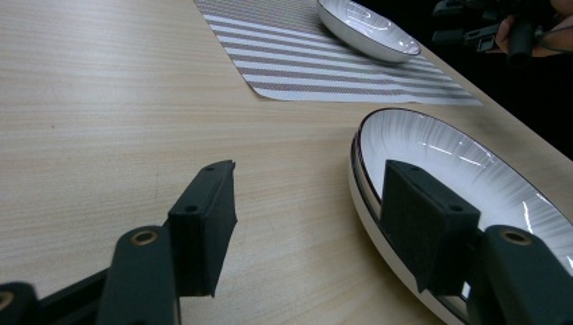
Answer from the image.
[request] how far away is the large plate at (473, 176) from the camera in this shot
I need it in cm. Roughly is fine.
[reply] 25 cm.
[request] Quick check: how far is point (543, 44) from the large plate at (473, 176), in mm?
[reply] 248 mm.
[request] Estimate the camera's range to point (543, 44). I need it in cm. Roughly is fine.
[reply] 36 cm.
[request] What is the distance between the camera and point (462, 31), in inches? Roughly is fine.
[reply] 17 in.
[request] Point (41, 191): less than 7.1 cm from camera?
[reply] No.
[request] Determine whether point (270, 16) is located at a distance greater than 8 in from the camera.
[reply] Yes.
